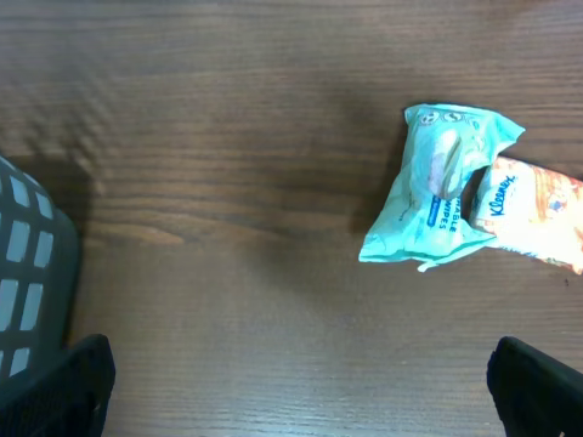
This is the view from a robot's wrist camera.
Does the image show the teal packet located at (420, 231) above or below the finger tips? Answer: above
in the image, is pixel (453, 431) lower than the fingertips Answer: yes
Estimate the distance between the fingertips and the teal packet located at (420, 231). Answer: ~151 mm
